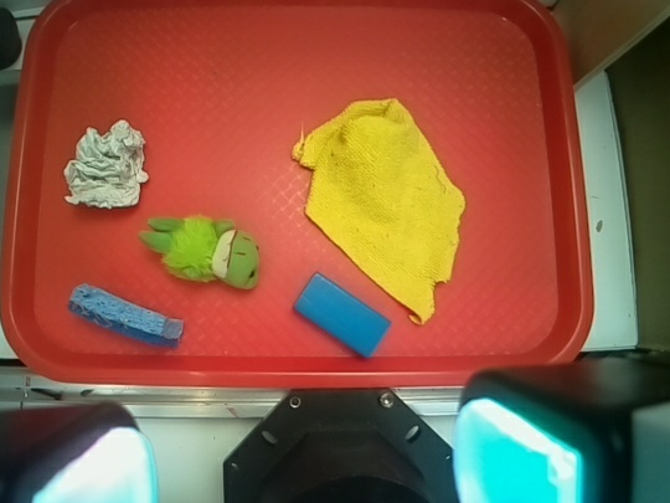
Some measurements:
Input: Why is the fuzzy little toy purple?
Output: It's actually green, not purple.
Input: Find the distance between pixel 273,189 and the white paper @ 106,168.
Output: Roughly 4.6 in.
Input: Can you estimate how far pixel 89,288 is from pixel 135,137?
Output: Roughly 4.2 in.
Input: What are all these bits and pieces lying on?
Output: A red plastic tray
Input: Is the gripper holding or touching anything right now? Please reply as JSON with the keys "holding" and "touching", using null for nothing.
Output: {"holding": null, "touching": null}
